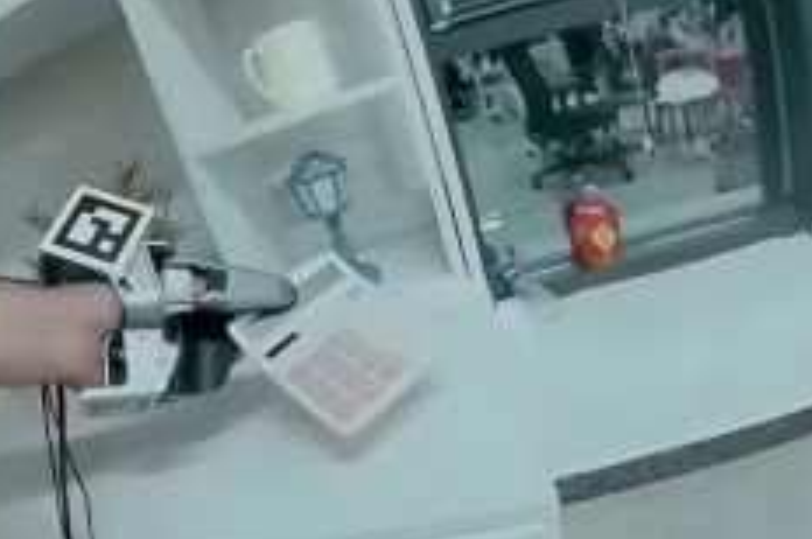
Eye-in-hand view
Operator: Determine whether the calculator is narrower than 200 mm. True or false?
Robot: True
Operator: Please tell me the depth of the calculator as seen from the camera. (Unit: millimetres) Digits only.
Robot: 402
